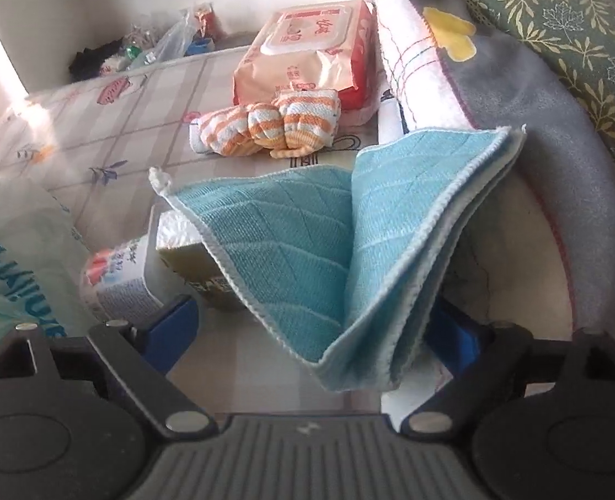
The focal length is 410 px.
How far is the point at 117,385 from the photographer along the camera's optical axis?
0.223 feet

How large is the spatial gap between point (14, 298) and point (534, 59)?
1.065 ft

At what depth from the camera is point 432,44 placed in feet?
0.801

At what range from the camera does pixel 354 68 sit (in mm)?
309

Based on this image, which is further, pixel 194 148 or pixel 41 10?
pixel 41 10

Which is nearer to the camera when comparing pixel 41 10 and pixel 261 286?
pixel 261 286

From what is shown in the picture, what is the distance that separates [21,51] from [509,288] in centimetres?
206.9

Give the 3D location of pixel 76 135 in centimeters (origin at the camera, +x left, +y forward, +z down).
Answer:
(25.3, 38.6, -12.0)

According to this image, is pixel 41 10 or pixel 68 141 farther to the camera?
pixel 41 10

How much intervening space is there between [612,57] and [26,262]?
408 millimetres

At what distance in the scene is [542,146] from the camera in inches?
6.94

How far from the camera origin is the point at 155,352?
9.4cm

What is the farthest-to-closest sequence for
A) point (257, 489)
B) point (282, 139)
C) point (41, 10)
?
point (41, 10), point (282, 139), point (257, 489)

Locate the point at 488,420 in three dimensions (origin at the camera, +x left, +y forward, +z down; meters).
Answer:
(-0.029, 0.058, 0.028)

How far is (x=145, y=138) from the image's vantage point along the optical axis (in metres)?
0.358

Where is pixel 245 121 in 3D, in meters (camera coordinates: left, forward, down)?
(0.048, 0.302, -0.098)

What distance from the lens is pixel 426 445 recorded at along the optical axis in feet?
0.179

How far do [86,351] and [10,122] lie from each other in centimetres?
56.1

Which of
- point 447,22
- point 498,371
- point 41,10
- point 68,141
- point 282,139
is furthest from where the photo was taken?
point 41,10

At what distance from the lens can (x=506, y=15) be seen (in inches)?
10.10

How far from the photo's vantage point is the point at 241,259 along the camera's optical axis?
12.3cm

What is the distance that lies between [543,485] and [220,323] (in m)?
0.204

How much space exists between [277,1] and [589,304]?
5.987 ft
